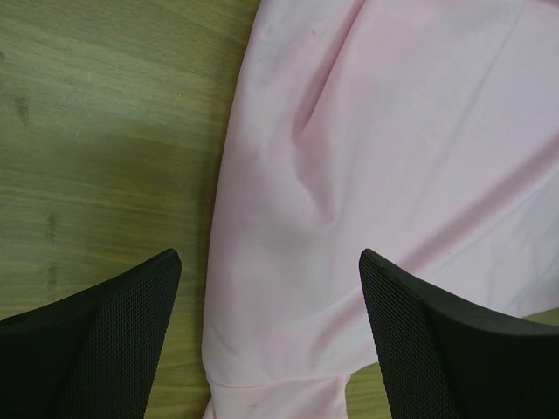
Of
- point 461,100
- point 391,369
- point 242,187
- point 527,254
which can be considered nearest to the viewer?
point 391,369

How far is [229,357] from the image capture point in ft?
0.799

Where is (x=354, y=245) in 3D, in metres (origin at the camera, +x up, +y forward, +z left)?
(-0.025, 0.268, -0.057)

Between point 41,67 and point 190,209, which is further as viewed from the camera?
point 190,209

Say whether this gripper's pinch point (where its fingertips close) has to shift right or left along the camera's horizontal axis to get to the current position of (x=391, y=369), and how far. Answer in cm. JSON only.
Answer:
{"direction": "right", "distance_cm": 4.1}

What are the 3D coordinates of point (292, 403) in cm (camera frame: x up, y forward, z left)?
(-15.5, 27.7, -0.8)

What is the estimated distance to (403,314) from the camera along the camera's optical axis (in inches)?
3.78

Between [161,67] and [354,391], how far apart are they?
0.972 feet

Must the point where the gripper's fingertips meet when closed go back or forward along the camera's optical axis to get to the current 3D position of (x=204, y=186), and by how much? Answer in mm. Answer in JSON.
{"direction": "forward", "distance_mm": 63}

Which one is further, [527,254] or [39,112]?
[527,254]

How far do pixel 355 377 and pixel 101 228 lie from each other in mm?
240

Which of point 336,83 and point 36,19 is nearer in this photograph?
point 36,19

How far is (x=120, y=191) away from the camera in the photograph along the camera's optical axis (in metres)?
0.194

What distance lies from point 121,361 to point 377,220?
21.6 centimetres

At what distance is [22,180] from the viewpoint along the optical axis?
6.86 inches

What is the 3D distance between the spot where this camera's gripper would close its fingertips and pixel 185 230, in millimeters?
84

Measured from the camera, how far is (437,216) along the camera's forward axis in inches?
11.63

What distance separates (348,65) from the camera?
23.2cm

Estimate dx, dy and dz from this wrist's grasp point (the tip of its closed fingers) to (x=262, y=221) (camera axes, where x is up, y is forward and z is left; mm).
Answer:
(14, 83, 7)

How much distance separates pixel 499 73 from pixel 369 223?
0.573 ft

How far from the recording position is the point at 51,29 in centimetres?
16.6

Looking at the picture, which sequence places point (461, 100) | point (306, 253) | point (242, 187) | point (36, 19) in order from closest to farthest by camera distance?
point (36, 19) → point (242, 187) → point (306, 253) → point (461, 100)

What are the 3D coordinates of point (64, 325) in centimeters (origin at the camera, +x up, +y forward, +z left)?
(-2.4, 7.2, 4.6)

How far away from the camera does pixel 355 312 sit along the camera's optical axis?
0.925ft

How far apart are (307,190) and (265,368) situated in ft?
0.455

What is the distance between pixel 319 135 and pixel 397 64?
8.2 cm

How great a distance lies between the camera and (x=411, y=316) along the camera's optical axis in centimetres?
9.0
